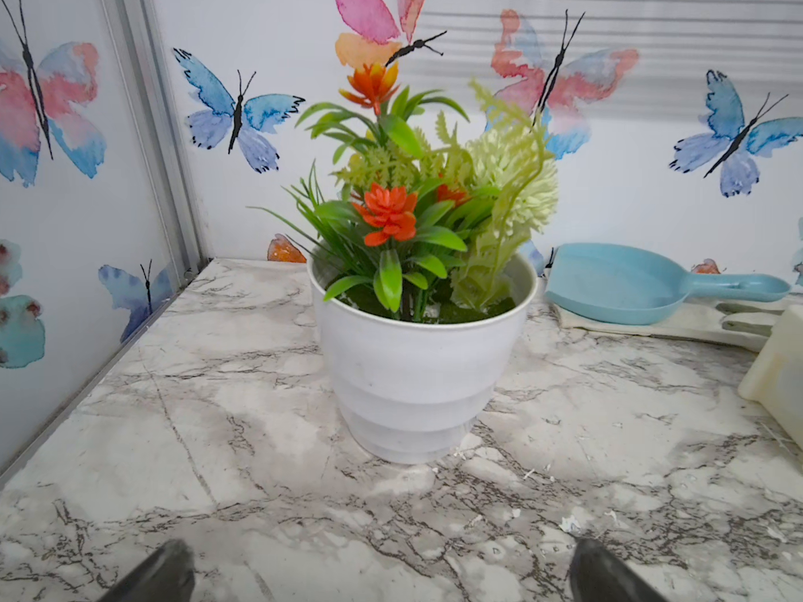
Prompt: Which way should the end effector shift to line up with the white plant pot near (413, 375), left or right?
Response: right

Prompt: distance camera the white plant pot near (413, 375)
[cm]
Response: 18.5

